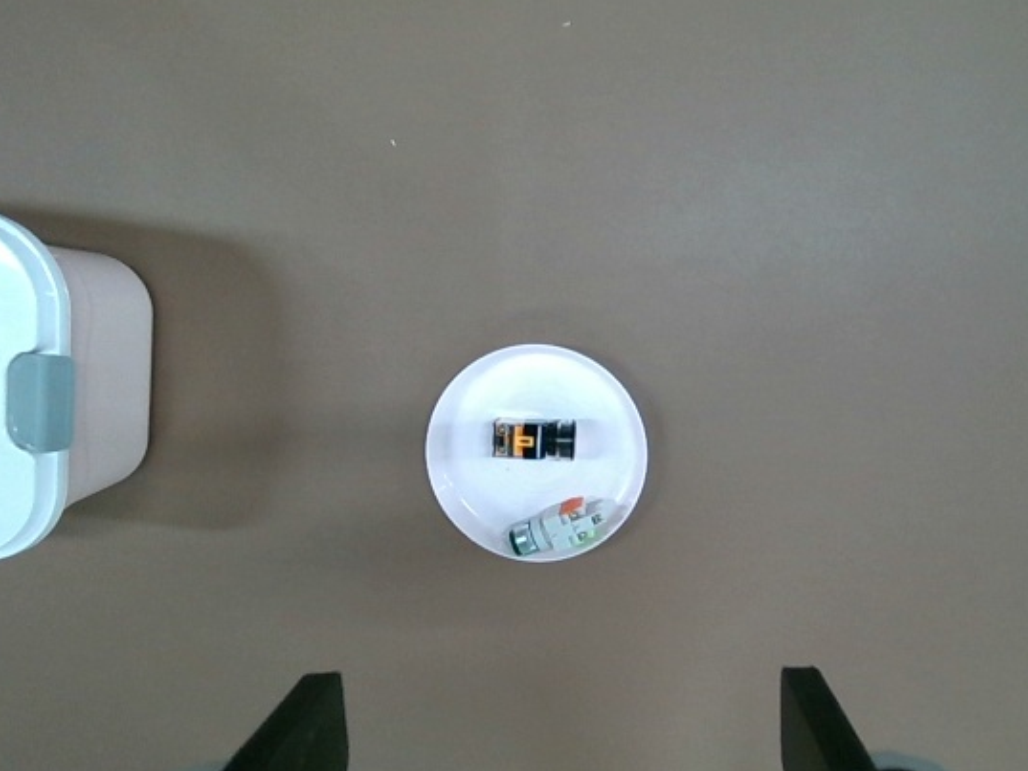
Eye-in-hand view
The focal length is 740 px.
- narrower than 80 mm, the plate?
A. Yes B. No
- B. No
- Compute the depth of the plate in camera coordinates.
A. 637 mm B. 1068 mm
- A. 637 mm
